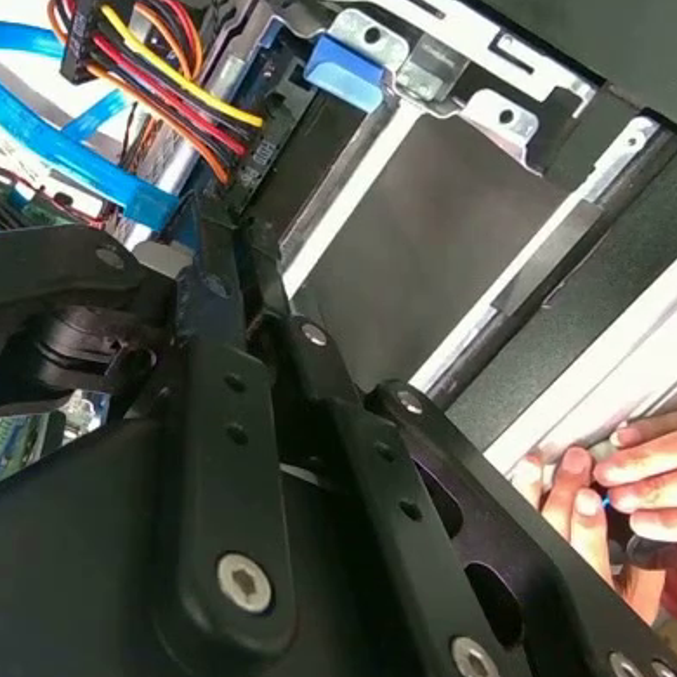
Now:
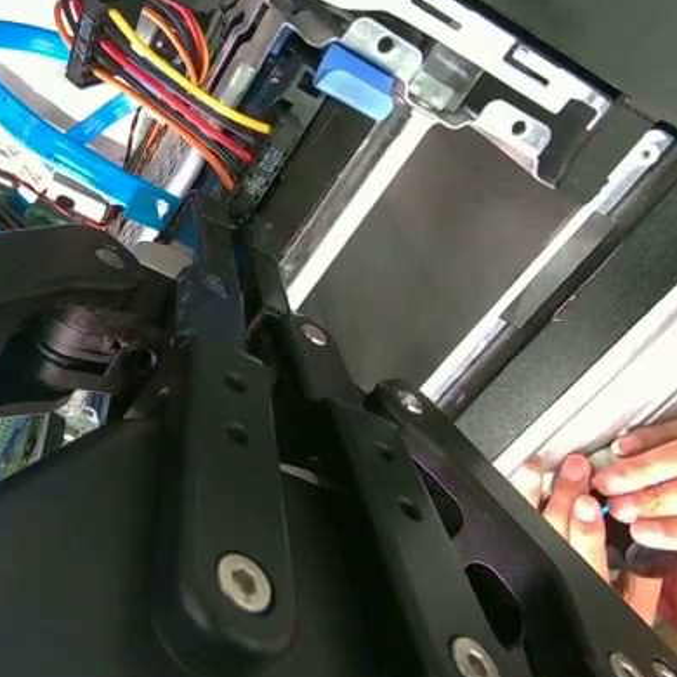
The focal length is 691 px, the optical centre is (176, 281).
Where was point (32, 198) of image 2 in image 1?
[29, 195]
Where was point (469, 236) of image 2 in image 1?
[462, 227]
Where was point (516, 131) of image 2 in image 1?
[503, 120]
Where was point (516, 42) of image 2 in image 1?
[500, 31]
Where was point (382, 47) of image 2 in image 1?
[369, 38]
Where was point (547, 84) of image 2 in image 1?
[532, 72]
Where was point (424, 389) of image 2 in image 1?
[417, 381]
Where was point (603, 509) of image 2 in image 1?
[603, 501]
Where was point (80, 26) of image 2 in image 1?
[74, 23]
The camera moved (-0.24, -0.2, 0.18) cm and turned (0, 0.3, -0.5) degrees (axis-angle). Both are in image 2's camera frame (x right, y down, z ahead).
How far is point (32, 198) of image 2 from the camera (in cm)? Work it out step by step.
In image 1: (29, 195)
Lens distortion: small
Without the rotation = (29, 195) rotated by (0, -0.3, 0.5) degrees = (26, 194)
Parallax in x = 26 - 32 = -6 px, too small to triangulate
Estimated depth ~ 26.4 cm
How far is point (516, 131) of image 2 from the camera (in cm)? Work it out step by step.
In image 1: (503, 120)
Lens distortion: small
Without the rotation = (503, 120) rotated by (0, -0.3, 0.5) degrees = (500, 123)
Parallax in x = 500 - 516 = -16 px
Pixels from centre = 500 - 176 = 324 px
Depth = (focal length * move right - pixels from centre * move ahead) / parallax = (691 * (-0.24) - 324 * 0.18) / (-16) = (-165.84 - 58.32) / (-16) = -224.16 / (-16) = 14.0 cm
